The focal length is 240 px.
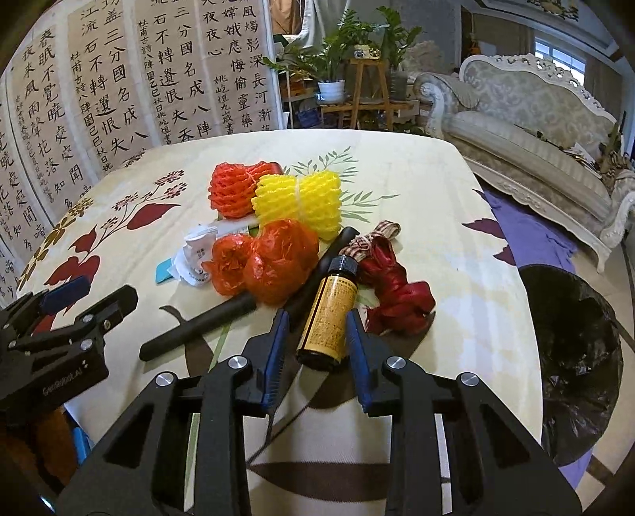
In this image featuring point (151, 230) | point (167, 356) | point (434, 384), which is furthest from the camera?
point (151, 230)

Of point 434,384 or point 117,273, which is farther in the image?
point 117,273

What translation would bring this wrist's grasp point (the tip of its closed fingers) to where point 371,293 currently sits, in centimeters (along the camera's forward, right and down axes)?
(3.1, 3.4, -1.2)

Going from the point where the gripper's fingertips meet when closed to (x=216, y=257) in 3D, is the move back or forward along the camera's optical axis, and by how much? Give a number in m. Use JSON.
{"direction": "forward", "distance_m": 0.027}

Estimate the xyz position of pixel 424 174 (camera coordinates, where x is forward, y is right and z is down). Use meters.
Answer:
(0.272, 0.131, -0.102)

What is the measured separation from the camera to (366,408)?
0.065 m

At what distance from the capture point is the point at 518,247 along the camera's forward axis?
980 millimetres

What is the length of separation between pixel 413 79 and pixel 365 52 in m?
0.576

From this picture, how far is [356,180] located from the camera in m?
0.268

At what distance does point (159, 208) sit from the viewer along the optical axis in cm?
26.8

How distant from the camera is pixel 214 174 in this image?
0.641 ft

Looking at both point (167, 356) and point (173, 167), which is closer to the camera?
point (167, 356)

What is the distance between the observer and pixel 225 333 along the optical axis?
0.480ft

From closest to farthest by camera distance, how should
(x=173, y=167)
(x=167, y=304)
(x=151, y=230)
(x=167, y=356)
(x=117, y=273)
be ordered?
(x=167, y=356)
(x=167, y=304)
(x=117, y=273)
(x=151, y=230)
(x=173, y=167)

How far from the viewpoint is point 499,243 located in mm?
179

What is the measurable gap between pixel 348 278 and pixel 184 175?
332 mm

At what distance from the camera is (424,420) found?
0.165ft

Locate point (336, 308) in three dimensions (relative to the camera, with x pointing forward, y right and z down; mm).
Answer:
(131, 10, 28)

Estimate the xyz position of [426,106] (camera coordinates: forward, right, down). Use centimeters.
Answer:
(142.6, 79.5, -109.7)

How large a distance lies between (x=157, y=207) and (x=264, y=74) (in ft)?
3.497

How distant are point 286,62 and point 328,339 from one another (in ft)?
4.976

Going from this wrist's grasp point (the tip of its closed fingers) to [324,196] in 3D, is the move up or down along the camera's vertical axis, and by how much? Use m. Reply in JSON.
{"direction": "up", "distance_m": 0.080}

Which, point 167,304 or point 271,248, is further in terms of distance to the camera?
point 167,304

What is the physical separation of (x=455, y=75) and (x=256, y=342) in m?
4.254

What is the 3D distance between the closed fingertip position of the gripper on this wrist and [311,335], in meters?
0.010

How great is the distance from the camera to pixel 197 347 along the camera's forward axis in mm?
139

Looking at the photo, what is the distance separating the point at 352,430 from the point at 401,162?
1.002ft
